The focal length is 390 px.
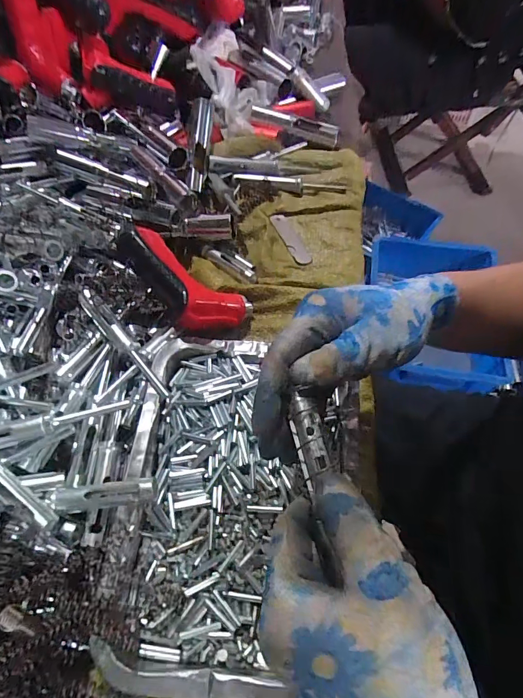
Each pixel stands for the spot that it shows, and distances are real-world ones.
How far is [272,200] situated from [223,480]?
34.8cm

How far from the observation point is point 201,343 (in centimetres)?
36.4

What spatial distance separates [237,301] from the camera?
0.39 m

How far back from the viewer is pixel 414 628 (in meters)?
0.15

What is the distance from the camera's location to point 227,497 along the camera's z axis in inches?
11.98

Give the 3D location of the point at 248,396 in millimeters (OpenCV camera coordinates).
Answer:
(-11, 41, 341)

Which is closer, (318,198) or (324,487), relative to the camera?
(324,487)

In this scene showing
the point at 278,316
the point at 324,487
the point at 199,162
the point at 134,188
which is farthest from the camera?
the point at 199,162

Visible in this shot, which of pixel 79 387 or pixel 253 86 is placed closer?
pixel 79 387

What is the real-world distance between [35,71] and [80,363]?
1.367 feet

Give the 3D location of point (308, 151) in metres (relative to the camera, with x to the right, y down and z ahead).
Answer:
(0.063, -0.265, 0.536)

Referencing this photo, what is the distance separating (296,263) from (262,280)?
0.161 feet

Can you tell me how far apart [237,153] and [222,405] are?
1.169 ft

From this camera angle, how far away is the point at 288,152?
1.748 feet

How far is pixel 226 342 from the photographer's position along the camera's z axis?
0.37 metres

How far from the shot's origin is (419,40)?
0.97 meters

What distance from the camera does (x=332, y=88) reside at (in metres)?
0.61

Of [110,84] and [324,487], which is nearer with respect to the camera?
[324,487]

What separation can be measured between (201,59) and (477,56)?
909mm

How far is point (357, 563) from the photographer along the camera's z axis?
0.16 meters

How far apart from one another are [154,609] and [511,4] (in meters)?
1.33

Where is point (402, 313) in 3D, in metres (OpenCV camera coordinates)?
(0.087, -0.022, 0.245)

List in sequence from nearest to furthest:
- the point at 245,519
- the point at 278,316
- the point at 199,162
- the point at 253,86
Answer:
1. the point at 245,519
2. the point at 278,316
3. the point at 199,162
4. the point at 253,86
